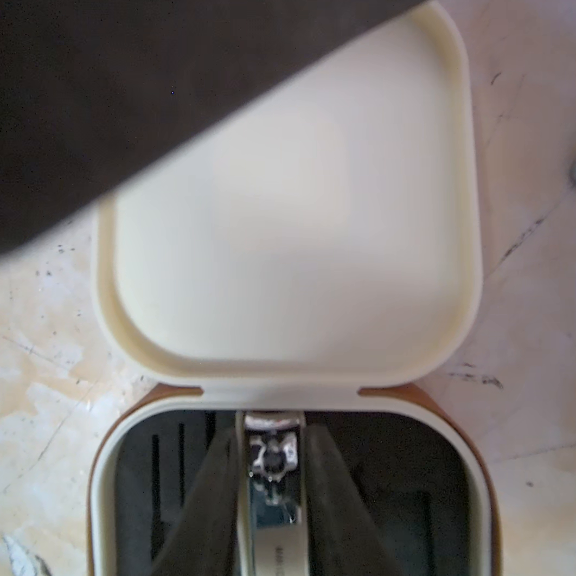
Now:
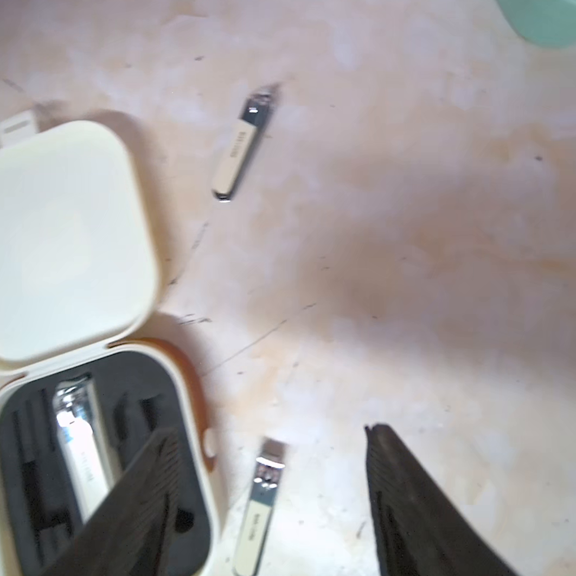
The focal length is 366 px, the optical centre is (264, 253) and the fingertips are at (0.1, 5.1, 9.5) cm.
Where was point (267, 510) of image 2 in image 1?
out of view
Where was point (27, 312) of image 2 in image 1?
[217, 293]
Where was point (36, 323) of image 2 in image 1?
[225, 314]
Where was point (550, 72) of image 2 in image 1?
out of view
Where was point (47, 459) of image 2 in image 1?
[196, 527]
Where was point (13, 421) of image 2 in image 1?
[152, 450]
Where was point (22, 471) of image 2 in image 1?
[153, 532]
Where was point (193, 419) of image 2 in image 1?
[489, 545]
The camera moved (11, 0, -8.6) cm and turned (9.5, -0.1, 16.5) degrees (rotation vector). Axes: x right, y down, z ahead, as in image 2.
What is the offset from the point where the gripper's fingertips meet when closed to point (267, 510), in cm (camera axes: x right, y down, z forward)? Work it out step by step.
Match in image 1: out of view, so can't triangulate
Depth ~ 17.0 cm
Right of the camera ~ 0.1 cm
Down from the camera ~ 11.1 cm
From the fingertips = (right, down, depth) - fingertips = (0.1, 11.1, 17.0) - (0.1, 5.1, 9.5) = (0.0, 6.0, 7.5) cm
Between the fingers? no
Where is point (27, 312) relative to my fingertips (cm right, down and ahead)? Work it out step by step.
Match in image 1: (217, 293)
Lens distortion: small
With the camera's turn undone = (217, 293) rotated by (-9.5, 0.1, -16.5) degrees = (239, 368)
Shift in x = 239 - 27 = 212 px
Pixels from centre = 239 - 264 = -25 px
Depth = (focal length * move right - pixels from centre * move ahead) / shift = (366 * 11 - (-25) * (-8.6)) / 212 = (4026 - 215) / 212 = 3811 / 212 = 18.0 cm
Right of the camera ~ -11.7 cm
Down from the camera ~ 2.7 cm
From the fingertips = (right, down, depth) - fingertips = (-11.7, 2.7, 18.0) - (0.1, 5.1, 9.5) = (-11.8, -2.4, 8.5) cm
Between the fingers? no
